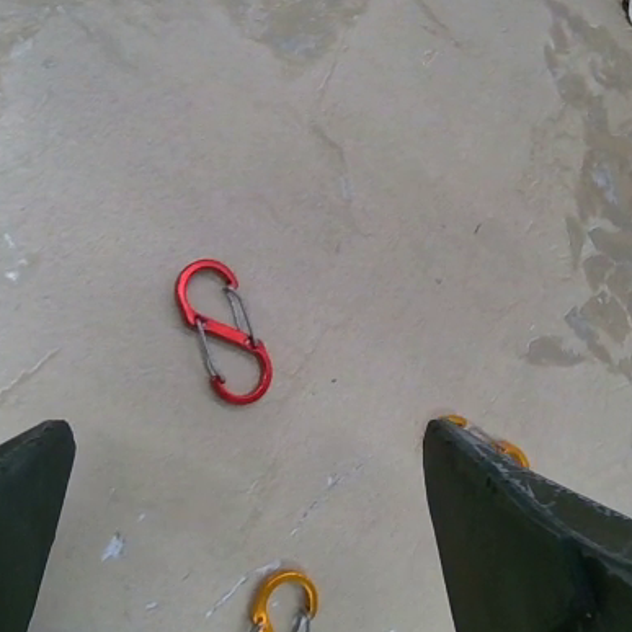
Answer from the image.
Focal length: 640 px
Operator: If the robot collected items in top-down order as shown in the photo, which of the orange S-clip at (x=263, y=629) or the red clip would be collected later?
Robot: the orange S-clip
Operator: If you crop this photo from the top edge downward, is the orange S-clip the last of the two to be cut away, compared with the red clip?
Robot: yes
